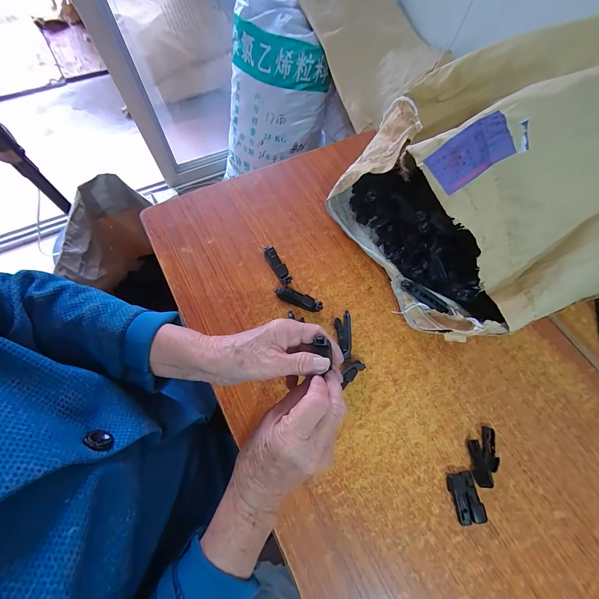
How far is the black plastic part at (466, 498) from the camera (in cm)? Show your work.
Edges: (458, 471), (476, 524)
Physical size: about 6.8 cm
Size in the image = sqrt((476 - 458)^2 + (524 - 471)^2) = 56 px
Focal length: about 270 px
Depth = focal length * physical size / size in the image = 270 * 6.8 / 56 = 32.8 cm
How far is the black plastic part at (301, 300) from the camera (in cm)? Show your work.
Edges: (275, 289), (322, 309)
Physical size: about 7.8 cm
Size in the image = sqrt((322 - 275)^2 + (309 - 289)^2) = 51 px
Depth = focal length * physical size / size in the image = 270 * 7.8 / 51 = 41.3 cm
